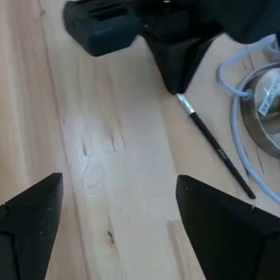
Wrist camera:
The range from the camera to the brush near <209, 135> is 0.264 metres.
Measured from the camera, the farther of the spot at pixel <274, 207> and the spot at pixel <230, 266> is the spot at pixel <274, 207>.
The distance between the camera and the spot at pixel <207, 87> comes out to 0.280 metres.
